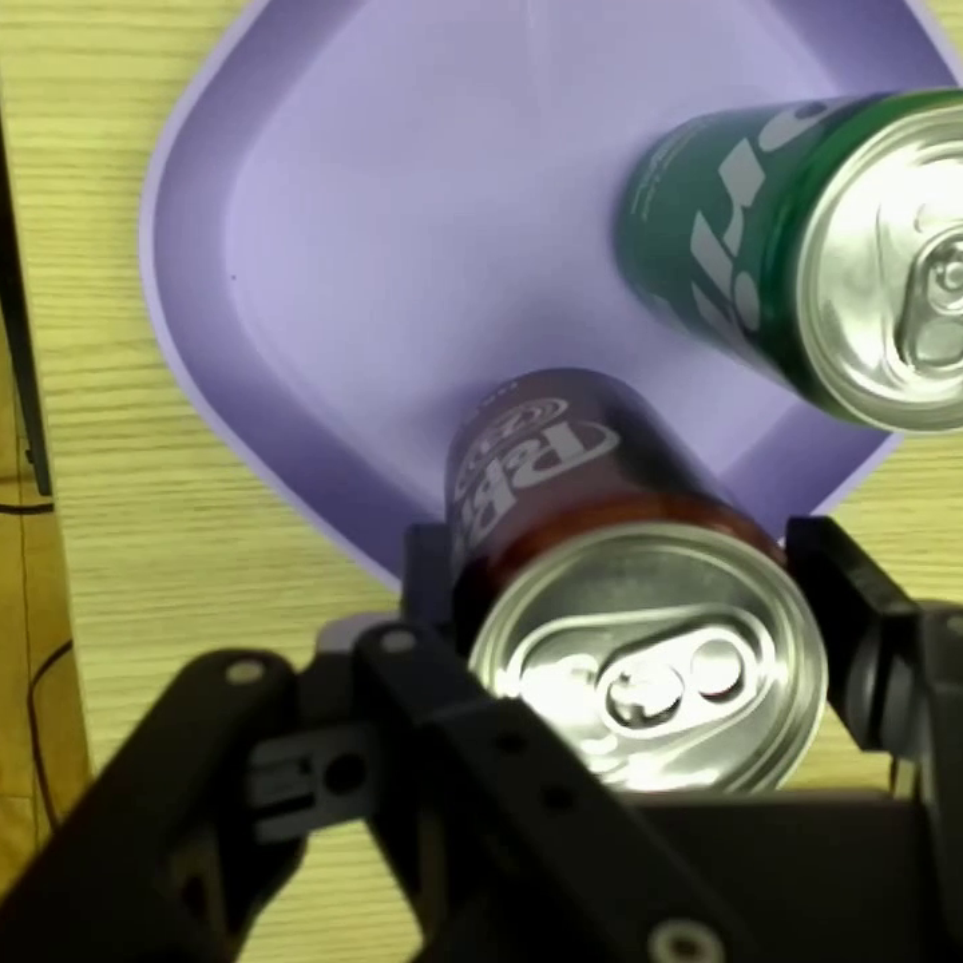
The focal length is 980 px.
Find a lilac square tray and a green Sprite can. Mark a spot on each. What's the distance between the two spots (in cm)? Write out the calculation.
Lilac square tray: pixel (407, 138), depth ≈ 24.5 cm
Green Sprite can: pixel (870, 236), depth ≈ 15.4 cm
Difference across the image ≈ 8.9 cm
Depth difference = 24.5 - 15.4 = 9.1 cm
Total distance = sqrt(difference across the image^2 + depth difference^2) = sqrt(8.9^2 + 9.1^2) = 12.7 cm
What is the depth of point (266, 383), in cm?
25.8
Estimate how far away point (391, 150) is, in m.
0.245
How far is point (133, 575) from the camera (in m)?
0.278
